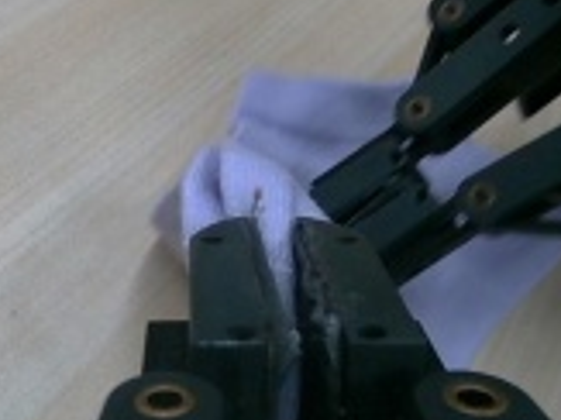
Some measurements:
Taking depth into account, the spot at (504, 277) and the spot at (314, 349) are 5.6 in apart.
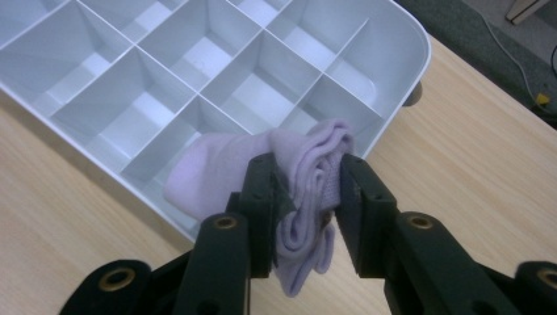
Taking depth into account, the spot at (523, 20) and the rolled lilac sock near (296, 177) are 56.4 in apart.
